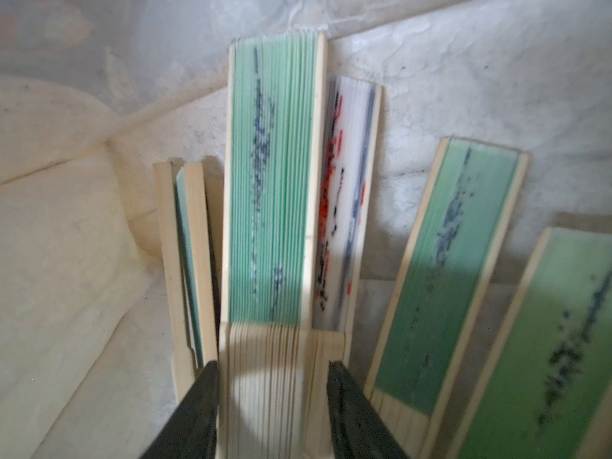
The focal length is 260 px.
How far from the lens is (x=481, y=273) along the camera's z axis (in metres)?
0.101

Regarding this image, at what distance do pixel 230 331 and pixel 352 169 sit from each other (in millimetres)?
73

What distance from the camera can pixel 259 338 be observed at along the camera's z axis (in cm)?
9.0

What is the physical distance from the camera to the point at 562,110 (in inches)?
3.71

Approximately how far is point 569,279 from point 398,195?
58 mm

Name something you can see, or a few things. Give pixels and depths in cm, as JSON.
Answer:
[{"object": "green folding fan", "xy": [270, 190], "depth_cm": 9.2}]

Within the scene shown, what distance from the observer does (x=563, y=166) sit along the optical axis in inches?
3.86

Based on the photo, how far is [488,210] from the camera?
0.099 metres

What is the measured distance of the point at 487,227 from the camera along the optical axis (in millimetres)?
99

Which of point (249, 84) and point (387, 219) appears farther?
point (387, 219)

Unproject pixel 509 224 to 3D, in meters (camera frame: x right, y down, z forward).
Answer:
(0.076, -0.002, 0.105)

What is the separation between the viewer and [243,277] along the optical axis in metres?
0.094

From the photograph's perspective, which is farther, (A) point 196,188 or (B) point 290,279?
(A) point 196,188

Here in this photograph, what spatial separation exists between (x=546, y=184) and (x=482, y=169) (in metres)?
0.023

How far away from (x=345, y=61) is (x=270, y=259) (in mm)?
79

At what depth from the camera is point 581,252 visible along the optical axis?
8.8 cm

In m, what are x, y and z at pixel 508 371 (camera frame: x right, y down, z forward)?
(0.068, 0.045, 0.093)
